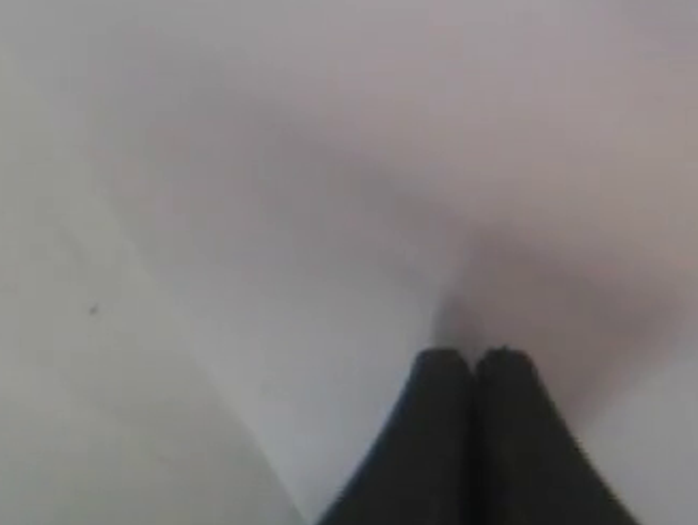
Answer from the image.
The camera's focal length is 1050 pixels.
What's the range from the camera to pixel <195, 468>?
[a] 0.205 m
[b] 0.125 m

[b] 0.125 m

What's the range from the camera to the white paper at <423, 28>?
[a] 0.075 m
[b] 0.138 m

[b] 0.138 m

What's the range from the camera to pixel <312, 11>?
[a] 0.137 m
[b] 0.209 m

[a] 0.137 m

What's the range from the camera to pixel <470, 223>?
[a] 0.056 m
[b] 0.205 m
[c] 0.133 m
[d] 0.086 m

[c] 0.133 m

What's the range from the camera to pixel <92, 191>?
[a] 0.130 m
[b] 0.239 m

[a] 0.130 m

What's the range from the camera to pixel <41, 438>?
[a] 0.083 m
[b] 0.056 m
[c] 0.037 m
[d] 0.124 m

[d] 0.124 m

